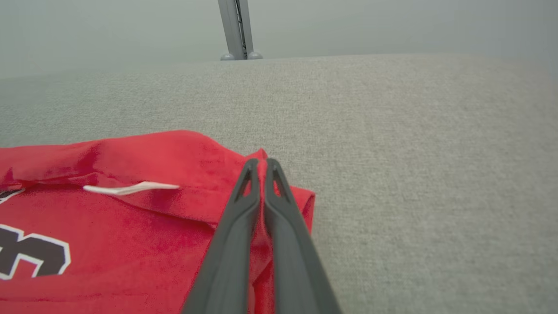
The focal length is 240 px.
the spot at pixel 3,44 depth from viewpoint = 590 mm
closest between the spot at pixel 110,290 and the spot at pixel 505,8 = The spot at pixel 110,290
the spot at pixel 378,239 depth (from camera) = 136 mm
